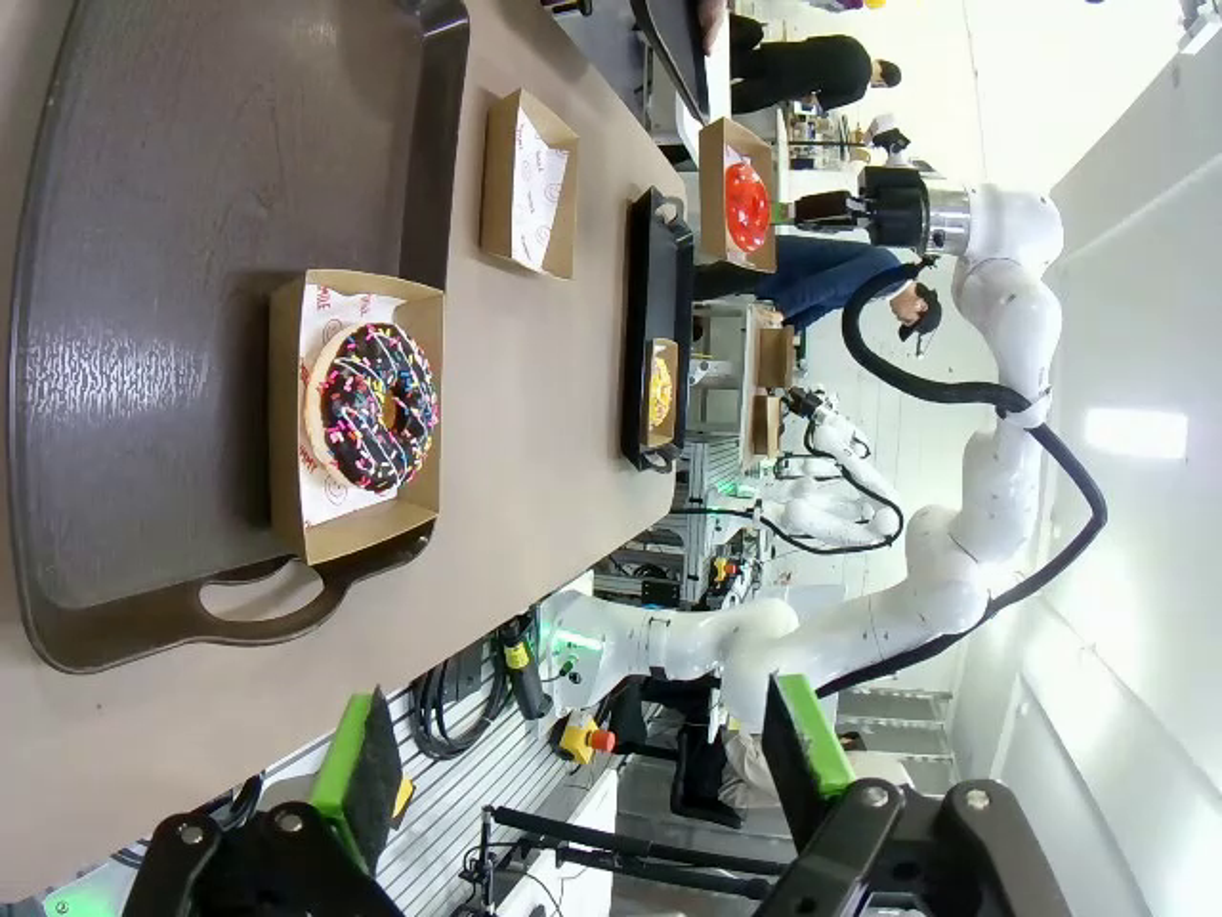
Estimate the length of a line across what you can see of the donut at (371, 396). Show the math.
True span ≈ 9.0 cm
Edge pixels: (372, 323), (372, 491)
Span in the image = 491 − 323 = 168 px
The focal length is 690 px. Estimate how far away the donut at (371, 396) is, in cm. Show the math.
Distance from the camera = focal length × true span / span in the image = 690 × 9.0 / 168 = 37.0 cm
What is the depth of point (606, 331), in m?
0.806
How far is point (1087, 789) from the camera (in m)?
2.232
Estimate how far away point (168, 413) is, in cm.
26.2
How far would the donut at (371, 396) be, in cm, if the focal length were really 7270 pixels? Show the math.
Distance from the camera = focal length × true span / span in the image = 7270 × 9.0 / 168 = 389.5 cm
